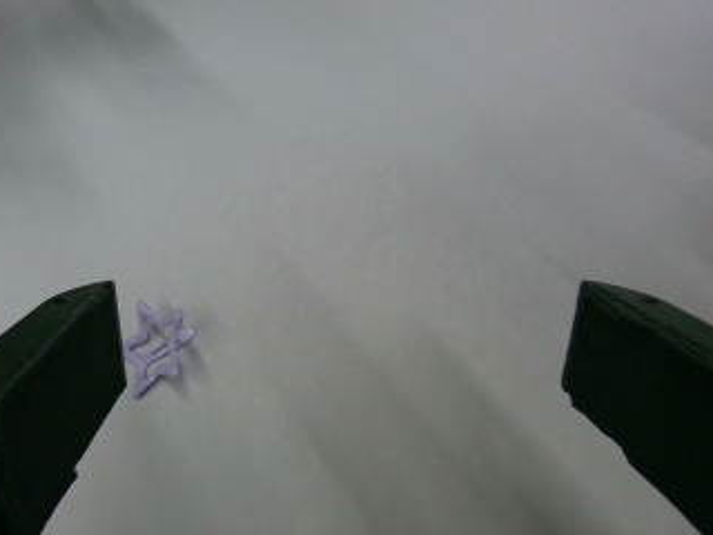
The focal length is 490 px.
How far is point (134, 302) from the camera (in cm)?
16.3
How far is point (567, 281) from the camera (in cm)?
14.5
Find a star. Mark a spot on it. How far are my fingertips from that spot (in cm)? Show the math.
Where the fingertips would meet: at (335, 295), depth ≈ 11.2 cm
Star: at (157, 346), depth ≈ 15.2 cm
Forward = object depth - fingertip depth = 15.2 - 11.2 = 4.0 cm
Right of the fingertips ≈ -5.3 cm
Down from the fingertips ≈ 1.9 cm
Straight-line distance = √(forward² + right² + down²) = √(4.0² + (-5.3)² + 1.9²) = 6.9 cm
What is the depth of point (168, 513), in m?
0.127
